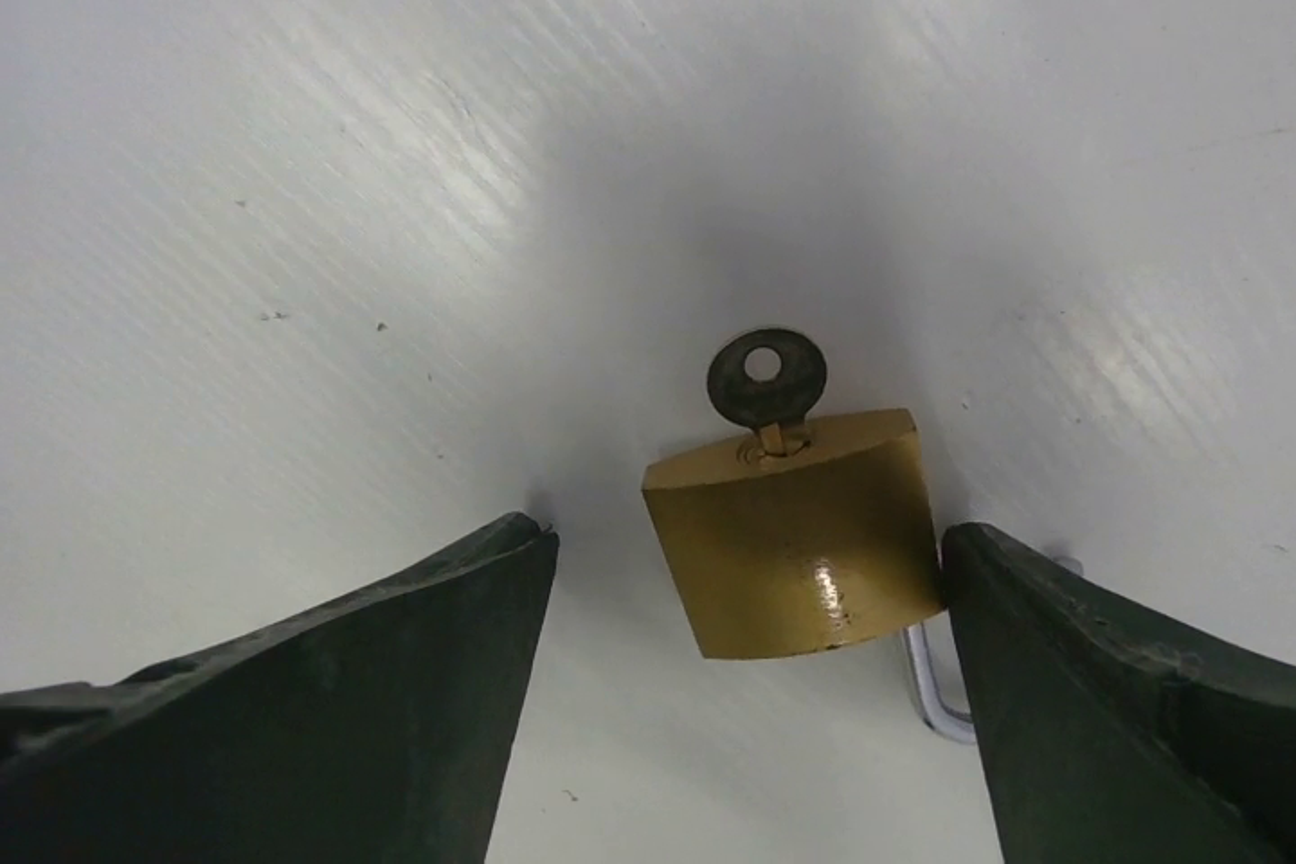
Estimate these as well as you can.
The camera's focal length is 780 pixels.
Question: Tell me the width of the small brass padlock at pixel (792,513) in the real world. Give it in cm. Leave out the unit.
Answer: 5

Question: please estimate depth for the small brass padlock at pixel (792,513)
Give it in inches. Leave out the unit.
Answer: 5

